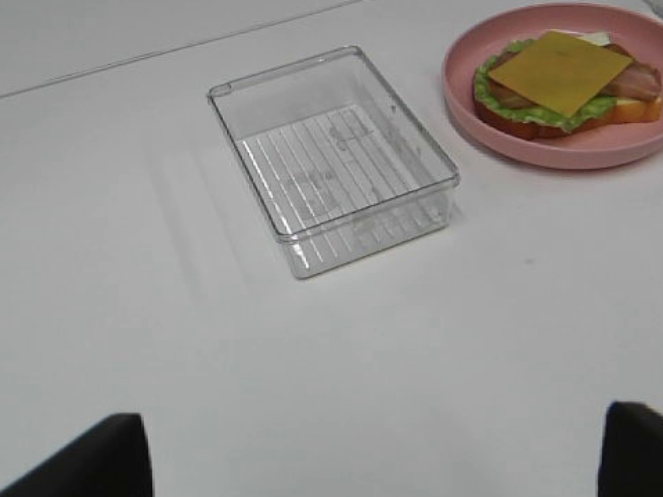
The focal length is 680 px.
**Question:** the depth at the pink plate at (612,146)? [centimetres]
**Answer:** Maybe 53.8 cm.

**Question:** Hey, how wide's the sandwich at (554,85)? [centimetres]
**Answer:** Maybe 15.0 cm.

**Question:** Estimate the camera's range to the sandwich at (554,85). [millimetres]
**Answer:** Estimated at 547 mm.

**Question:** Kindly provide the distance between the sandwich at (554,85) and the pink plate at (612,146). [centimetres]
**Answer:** Best guess: 6.7 cm.

